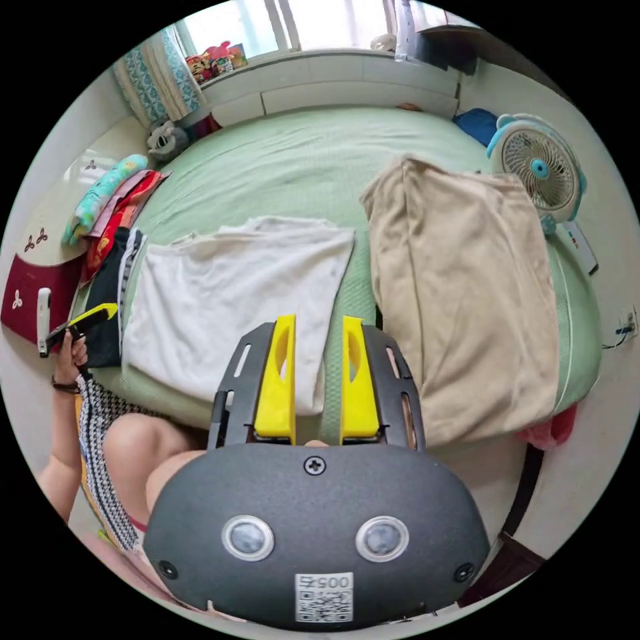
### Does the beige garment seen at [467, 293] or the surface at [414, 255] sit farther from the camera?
surface at [414, 255]

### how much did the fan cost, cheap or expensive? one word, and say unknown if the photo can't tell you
unknown

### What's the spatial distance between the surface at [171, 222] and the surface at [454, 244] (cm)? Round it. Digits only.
67

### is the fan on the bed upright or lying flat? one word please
upright

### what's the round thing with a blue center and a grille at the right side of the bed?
it's an electric fan.

